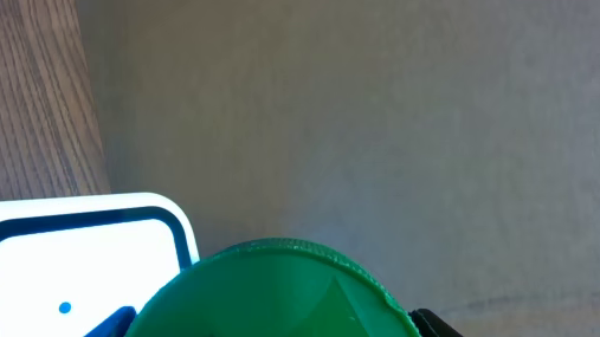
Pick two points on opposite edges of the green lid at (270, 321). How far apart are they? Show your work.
True span ≈ 5.3 cm
Endpoints: (135, 321), (410, 321)
Span in the image = 410 - 135 = 275 px
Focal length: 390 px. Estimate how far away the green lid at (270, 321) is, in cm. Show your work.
Distance from the camera = focal length × true span / span in the image = 390 × 5.3 / 275 = 7.5 cm
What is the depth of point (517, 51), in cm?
18.6
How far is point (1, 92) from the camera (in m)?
0.218
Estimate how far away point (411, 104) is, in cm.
20.7
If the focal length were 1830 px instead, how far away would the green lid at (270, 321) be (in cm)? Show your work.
Distance from the camera = focal length × true span / span in the image = 1830 × 5.3 / 275 = 35.3 cm
